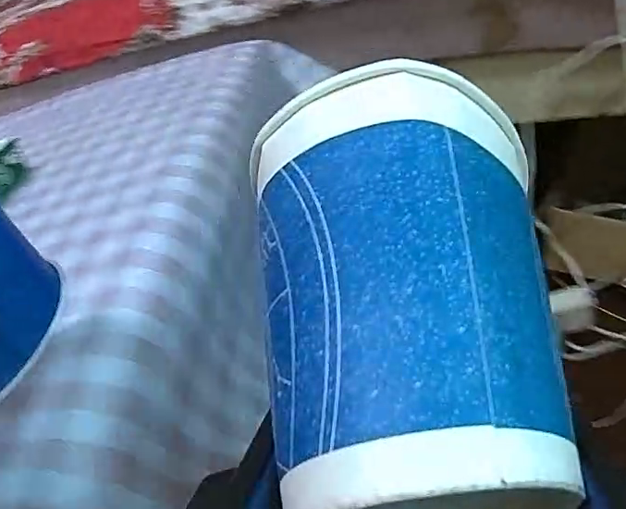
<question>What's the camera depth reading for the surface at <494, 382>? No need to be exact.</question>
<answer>Approx. 78 millimetres.</answer>
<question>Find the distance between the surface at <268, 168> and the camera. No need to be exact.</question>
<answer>Approx. 121 millimetres.</answer>
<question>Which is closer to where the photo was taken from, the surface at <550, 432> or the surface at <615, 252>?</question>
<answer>The surface at <550, 432>.</answer>
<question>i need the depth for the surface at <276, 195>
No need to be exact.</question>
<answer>Approx. 115 millimetres.</answer>
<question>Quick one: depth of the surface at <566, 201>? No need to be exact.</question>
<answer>Approx. 809 millimetres.</answer>
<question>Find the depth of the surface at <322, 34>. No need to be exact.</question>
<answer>Approx. 595 millimetres.</answer>
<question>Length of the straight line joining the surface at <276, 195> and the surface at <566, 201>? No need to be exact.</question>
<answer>Approx. 801 millimetres.</answer>
